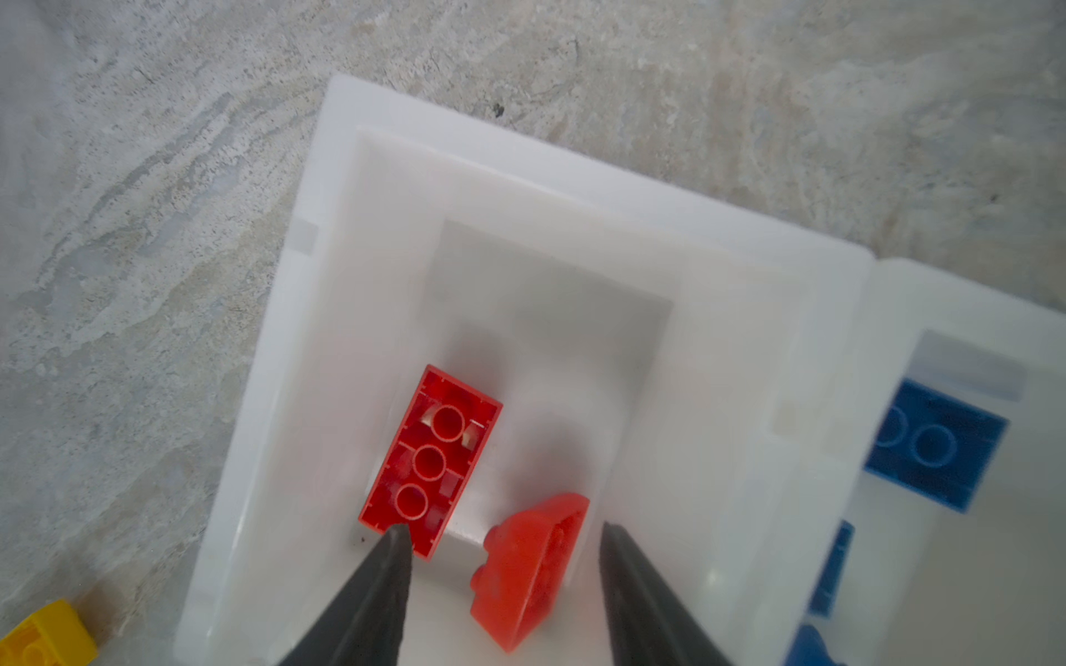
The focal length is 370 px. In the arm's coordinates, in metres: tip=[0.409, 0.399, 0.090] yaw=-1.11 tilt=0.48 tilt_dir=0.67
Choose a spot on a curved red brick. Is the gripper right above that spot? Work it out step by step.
Curved red brick: pixel (531, 570)
Going straight down, the gripper lands at: (518, 457)
Error right in the image ≈ 0.006 m
Error up in the image ≈ -0.025 m
Image right, in the arm's axes = (cos(yaw), sin(yaw)) = (cos(-1.11), sin(-1.11)) = (0.445, -0.896)
Image up, in the arm's axes = (-sin(yaw), cos(yaw)) = (0.896, 0.445)
Move = error right * image right + error up * image up = 0.006 * (0.445, -0.896) + (-0.025) * (0.896, 0.445) = (-0.020, -0.017) m
Target = tip + move = (0.409, 0.399) + (-0.020, -0.017) = (0.389, 0.382) m
Length of the move = sqrt((-0.020)^2 + (-0.017)^2) = 0.026 m
Lined up (within 0.02 m)? 0.026 >= 0.02, so no
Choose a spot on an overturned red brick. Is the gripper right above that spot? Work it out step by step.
Overturned red brick: pixel (429, 460)
Going straight down, the gripper lands at: (518, 457)
Error right in the image ≈ -0.033 m
Error up in the image ≈ 0.004 m
Image right, in the arm's axes = (cos(yaw), sin(yaw)) = (cos(-1.11), sin(-1.11)) = (0.445, -0.896)
Image up, in the arm's axes = (-sin(yaw), cos(yaw)) = (0.896, 0.445)
Move = error right * image right + error up * image up = -0.033 * (0.445, -0.896) + 0.004 * (0.896, 0.445) = (-0.011, 0.031) m
Target = tip + move = (0.409, 0.399) + (-0.011, 0.031) = (0.398, 0.430) m
Length of the move = sqrt((-0.011)^2 + 0.031^2) = 0.033 m
Lined up (within 0.02 m)? 0.033 >= 0.02, so no
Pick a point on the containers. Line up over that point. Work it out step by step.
Containers: pixel (322, 243)
Going straight down, the gripper lands at: (518, 457)
Error right in the image ≈ -0.040 m
Error up in the image ≈ 0.069 m
Image right, in the arm's axes = (cos(yaw), sin(yaw)) = (cos(-1.11), sin(-1.11)) = (0.445, -0.896)
Image up, in the arm's axes = (-sin(yaw), cos(yaw)) = (0.896, 0.445)
Move = error right * image right + error up * image up = -0.040 * (0.445, -0.896) + 0.069 * (0.896, 0.445) = (0.044, 0.067) m
Target = tip + move = (0.409, 0.399) + (0.044, 0.067) = (0.453, 0.466) m
Length of the move = sqrt(0.044^2 + 0.067^2) = 0.080 m
Lined up already (within 0.02 m)? 0.080 >= 0.02, so no
